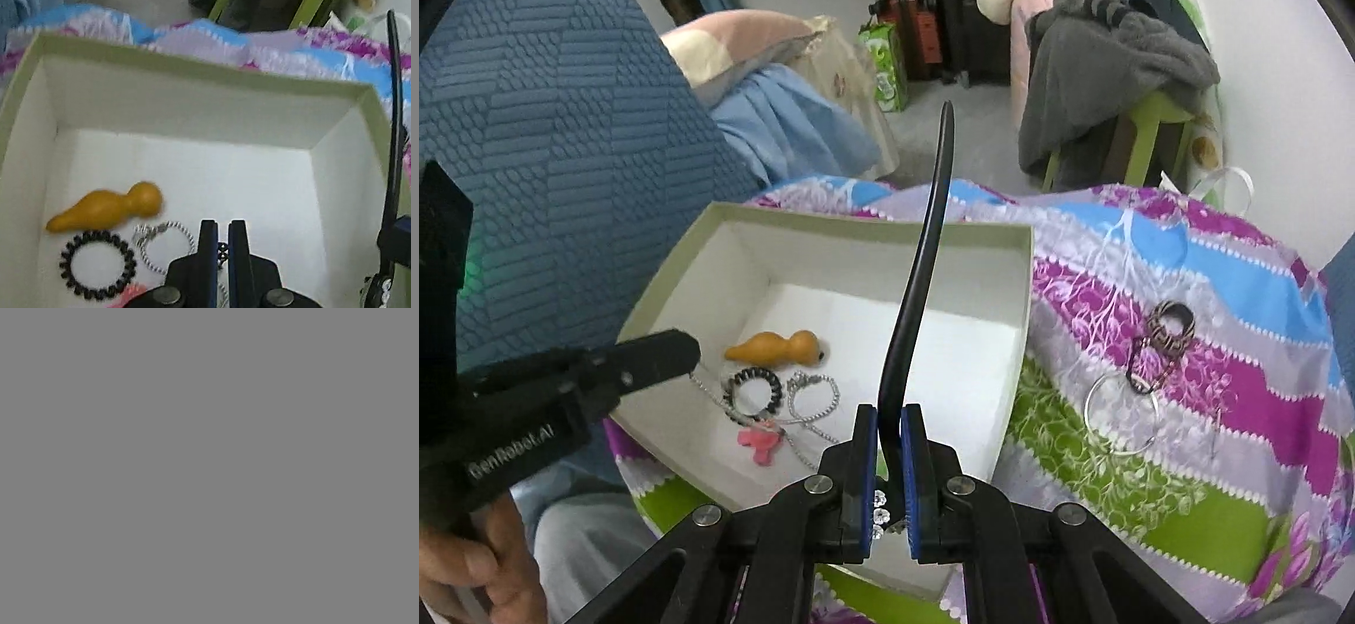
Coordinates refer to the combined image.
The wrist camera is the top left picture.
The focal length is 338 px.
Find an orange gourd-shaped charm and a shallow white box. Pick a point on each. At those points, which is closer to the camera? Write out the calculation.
Orange gourd-shaped charm: at (110, 207), depth ≈ 22.2 cm
Shallow white box: at (16, 122), depth ≈ 16.2 cm
Comparison: 16.2 < 22.2
Closer to the camera: shallow white box
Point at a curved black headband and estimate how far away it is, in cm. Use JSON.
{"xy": [395, 132], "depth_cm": 16.0}
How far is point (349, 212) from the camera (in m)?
0.25
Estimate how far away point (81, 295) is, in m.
0.20
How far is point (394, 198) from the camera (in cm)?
15.7
